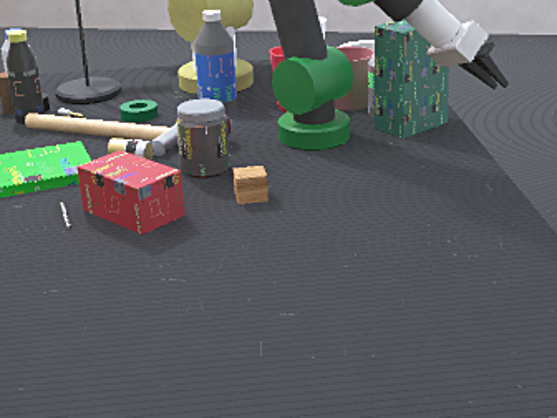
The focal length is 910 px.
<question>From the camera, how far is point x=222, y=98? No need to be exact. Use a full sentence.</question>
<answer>The estimated depth of point x=222, y=98 from the camera is 5 ft.</answer>
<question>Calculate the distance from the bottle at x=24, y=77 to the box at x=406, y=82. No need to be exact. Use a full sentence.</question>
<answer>A string stretched from the bottle at x=24, y=77 to the box at x=406, y=82 would measure 2 ft.</answer>
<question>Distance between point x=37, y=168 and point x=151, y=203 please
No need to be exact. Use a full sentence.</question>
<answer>The Euclidean distance from point x=37, y=168 to point x=151, y=203 measures 1 ft.</answer>
